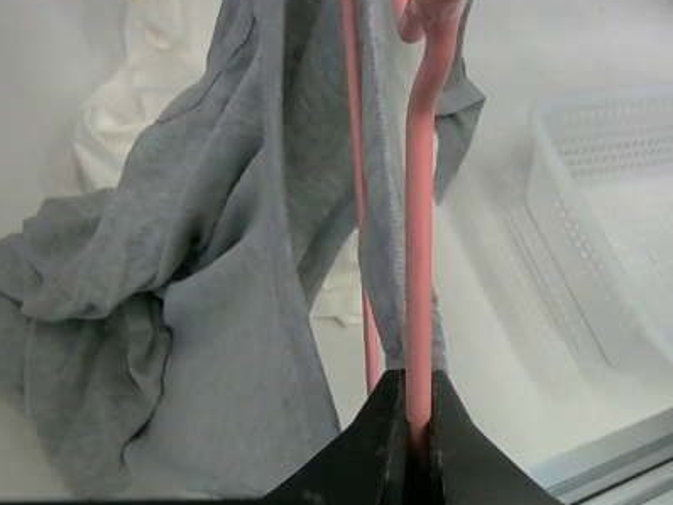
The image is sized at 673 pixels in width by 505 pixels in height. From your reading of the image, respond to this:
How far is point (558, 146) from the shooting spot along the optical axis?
1.949 ft

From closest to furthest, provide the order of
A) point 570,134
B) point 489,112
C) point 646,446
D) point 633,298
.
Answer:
1. point 633,298
2. point 646,446
3. point 570,134
4. point 489,112

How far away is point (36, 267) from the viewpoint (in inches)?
17.88

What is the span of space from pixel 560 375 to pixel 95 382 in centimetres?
35.7

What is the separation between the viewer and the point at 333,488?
81 millimetres

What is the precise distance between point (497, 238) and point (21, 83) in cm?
42.9

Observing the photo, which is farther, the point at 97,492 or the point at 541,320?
the point at 541,320

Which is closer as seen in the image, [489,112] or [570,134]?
[570,134]

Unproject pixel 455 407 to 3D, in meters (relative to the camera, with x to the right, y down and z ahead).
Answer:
(0.021, 0.028, 0.114)

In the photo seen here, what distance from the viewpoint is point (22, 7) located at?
63.8cm

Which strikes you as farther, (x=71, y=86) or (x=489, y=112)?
(x=489, y=112)

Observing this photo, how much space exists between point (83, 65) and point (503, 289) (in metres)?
0.417

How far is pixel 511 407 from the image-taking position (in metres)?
0.510

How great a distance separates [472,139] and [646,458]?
339 mm

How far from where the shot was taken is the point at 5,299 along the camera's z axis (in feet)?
1.507

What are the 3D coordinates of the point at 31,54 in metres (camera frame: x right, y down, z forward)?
(-0.260, -0.169, 0.610)

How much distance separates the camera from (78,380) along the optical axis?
448 millimetres

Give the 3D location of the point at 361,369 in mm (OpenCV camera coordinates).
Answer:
(19, 90, 504)

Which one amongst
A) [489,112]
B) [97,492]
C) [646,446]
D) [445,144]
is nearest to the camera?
[97,492]

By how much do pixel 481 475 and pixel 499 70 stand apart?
704 mm

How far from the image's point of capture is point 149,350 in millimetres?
454

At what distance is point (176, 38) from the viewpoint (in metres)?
0.628

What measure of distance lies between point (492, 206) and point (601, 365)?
0.178 metres
